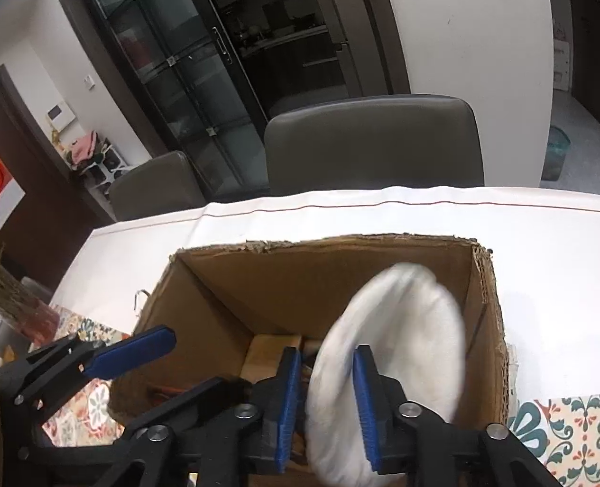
<question>Depth check: which is nearer the camera, the open cardboard box seen at (321, 265) or the spot at (331, 61)?</question>
<answer>the open cardboard box seen at (321, 265)</answer>
<question>Does the spot at (115, 84) fall at a range of less than 60 centimeters from the camera?</question>
<answer>nope</answer>
<question>how far the spot at (502, 404) from the open cardboard box seen at (321, 265)</question>
<answer>around 13.7 centimeters</answer>
<question>Estimate how far from the lens the spot at (219, 169) is.</question>
<answer>around 183.0 centimeters</answer>
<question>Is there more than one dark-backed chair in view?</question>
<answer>Yes, two dark-backed chairs are in view.</answer>
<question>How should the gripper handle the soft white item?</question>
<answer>Pinch it gently and lift slowly.</answer>
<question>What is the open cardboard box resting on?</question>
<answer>The open cardboard box is on a table with a white covering.</answer>
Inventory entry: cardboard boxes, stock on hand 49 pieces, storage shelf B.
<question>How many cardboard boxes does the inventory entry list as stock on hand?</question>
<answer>The entry lists 49 pieces in stock.</answer>
